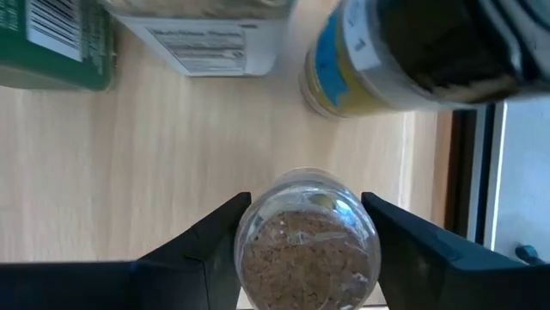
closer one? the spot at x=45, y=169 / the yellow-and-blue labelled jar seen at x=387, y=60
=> The yellow-and-blue labelled jar seen at x=387, y=60, by the look of it.
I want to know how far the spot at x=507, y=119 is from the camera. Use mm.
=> Depth: 185mm.
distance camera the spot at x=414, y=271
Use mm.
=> Depth: 69mm.
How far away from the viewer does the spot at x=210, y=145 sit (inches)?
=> 5.3in or so.
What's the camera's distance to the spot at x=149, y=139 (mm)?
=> The spot at x=149, y=139 sits about 131mm away.
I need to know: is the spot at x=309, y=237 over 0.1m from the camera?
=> no
